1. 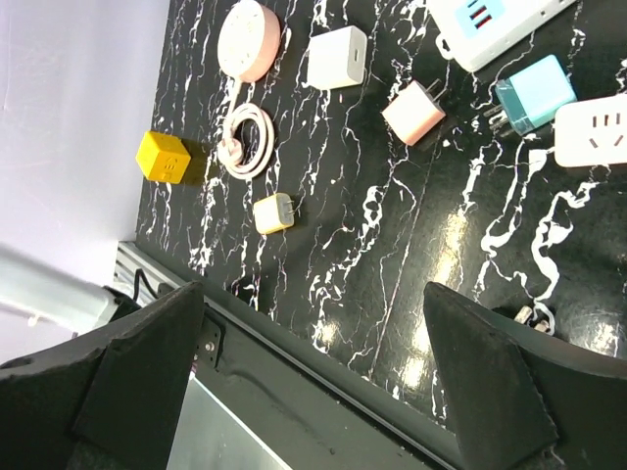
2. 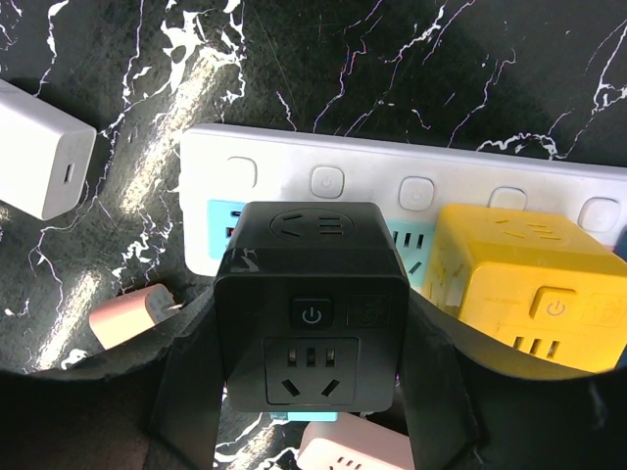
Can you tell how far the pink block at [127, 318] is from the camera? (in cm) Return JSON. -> {"answer_cm": 22.8}
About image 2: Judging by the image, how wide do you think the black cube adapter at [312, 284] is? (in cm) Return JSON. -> {"answer_cm": 5.7}
